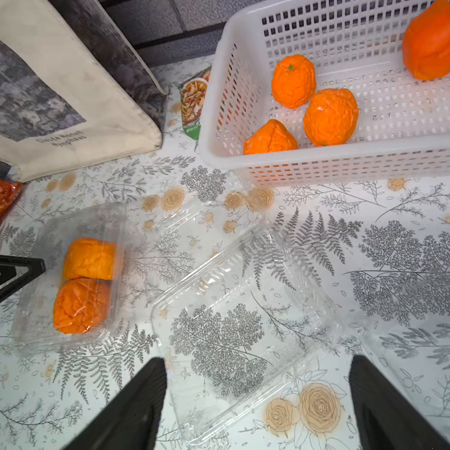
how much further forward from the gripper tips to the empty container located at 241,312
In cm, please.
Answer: 17 cm
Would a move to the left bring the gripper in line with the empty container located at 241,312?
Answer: yes
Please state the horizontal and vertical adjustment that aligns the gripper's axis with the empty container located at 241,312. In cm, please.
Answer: 2 cm left and 13 cm down
